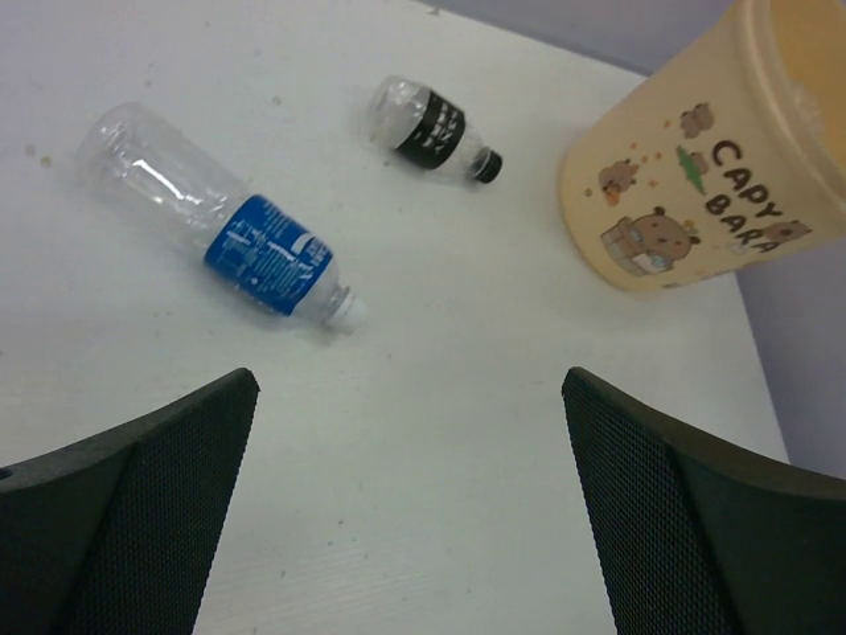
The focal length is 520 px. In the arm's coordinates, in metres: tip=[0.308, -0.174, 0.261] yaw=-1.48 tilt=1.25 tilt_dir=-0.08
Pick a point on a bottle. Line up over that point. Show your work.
Bottle: pixel (136, 162)
Where the gripper would land: (244, 471)
Offset right in the image ≈ -0.100 m
Offset up in the image ≈ 0.183 m
Image right, in the arm's axes = (cos(yaw), sin(yaw)) = (cos(-1.48), sin(-1.48)) = (0.091, -0.996)
Image up, in the arm's axes = (-sin(yaw), cos(yaw)) = (0.996, 0.091)
Move = offset right × image right + offset up × image up = -0.100 × (0.091, -0.996) + 0.183 × (0.996, 0.091) = (0.173, 0.116) m
New position = tip + move = (0.308, -0.174) + (0.173, 0.116) = (0.481, -0.058) m
Length of the move = √(0.173² + 0.116²) = 0.208 m
Lined up already (within 0.02 m)? 0.208 ≥ 0.02, so no
